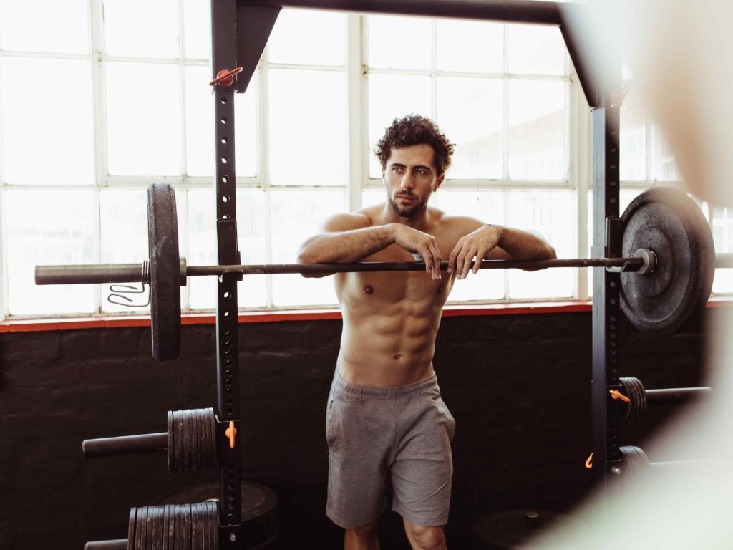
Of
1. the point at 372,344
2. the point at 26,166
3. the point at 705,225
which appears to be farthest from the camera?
the point at 26,166

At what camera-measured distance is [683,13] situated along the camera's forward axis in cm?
130

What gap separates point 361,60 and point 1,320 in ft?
6.06

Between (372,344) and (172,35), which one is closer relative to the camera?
(372,344)

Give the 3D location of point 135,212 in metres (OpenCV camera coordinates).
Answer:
(-0.97, -0.26, 2.57)

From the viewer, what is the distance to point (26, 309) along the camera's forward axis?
2498 mm

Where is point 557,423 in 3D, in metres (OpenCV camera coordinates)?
(0.91, 0.70, 2.90)

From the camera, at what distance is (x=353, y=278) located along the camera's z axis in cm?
211

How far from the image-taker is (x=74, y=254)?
2521mm

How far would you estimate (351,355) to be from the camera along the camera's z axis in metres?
2.10

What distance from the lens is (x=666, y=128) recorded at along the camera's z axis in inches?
44.9

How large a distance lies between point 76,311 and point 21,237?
1.19 ft

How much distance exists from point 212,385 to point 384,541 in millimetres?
1043

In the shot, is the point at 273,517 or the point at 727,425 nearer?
the point at 273,517

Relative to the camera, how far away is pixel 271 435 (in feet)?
8.57

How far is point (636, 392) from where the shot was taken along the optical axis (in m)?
1.77

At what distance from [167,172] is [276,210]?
0.48 metres

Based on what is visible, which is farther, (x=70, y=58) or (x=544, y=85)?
(x=544, y=85)

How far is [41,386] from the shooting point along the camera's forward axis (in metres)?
2.41

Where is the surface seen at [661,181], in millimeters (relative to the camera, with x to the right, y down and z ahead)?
(1498, -475, 3113)

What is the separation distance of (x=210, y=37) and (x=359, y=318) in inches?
40.0

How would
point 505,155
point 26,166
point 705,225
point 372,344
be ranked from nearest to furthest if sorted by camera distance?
1. point 705,225
2. point 372,344
3. point 26,166
4. point 505,155

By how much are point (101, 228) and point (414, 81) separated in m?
1.51
